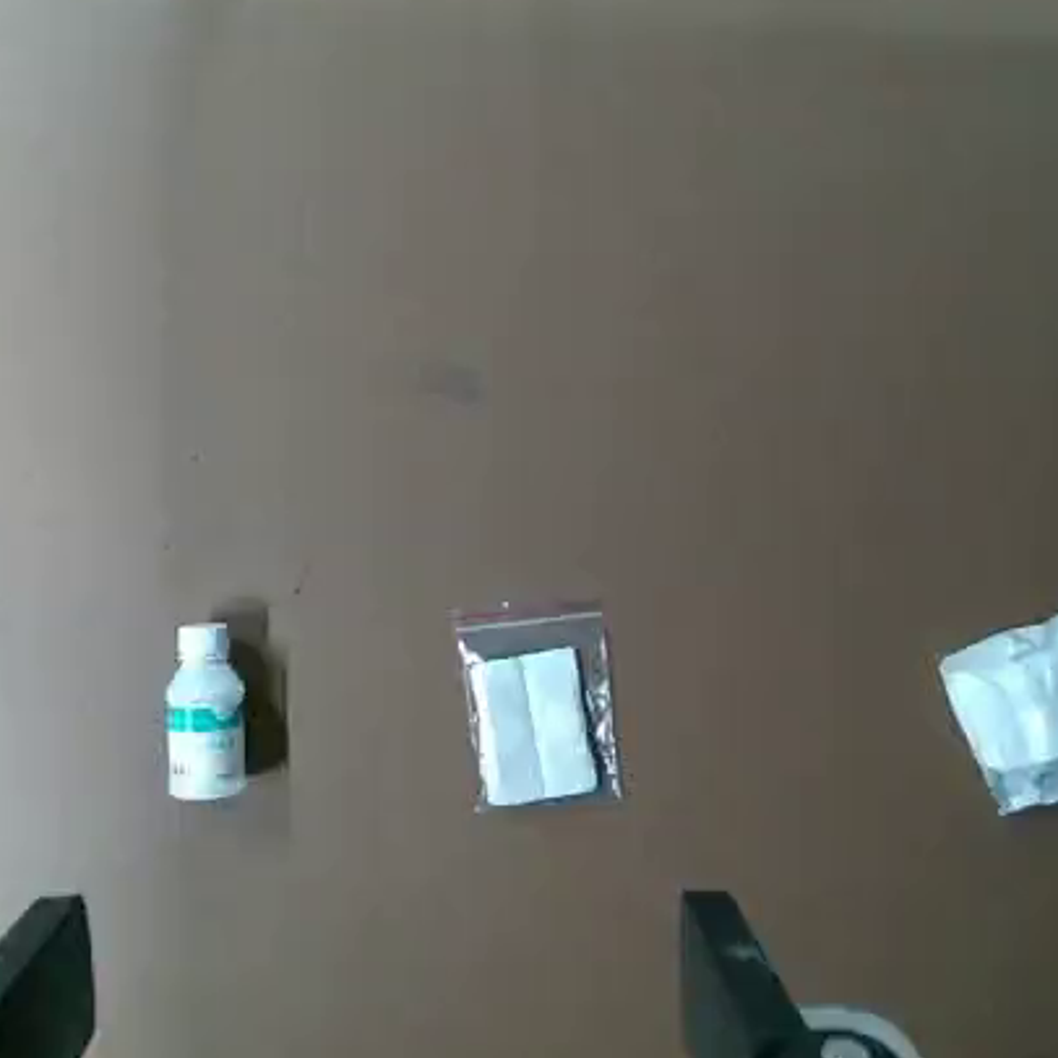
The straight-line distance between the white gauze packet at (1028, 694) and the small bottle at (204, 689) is forty-nine centimetres.
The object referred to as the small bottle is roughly ten centimetres long.
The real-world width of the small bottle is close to four centimetres.
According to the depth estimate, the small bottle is fifty-eight centimetres from the camera.
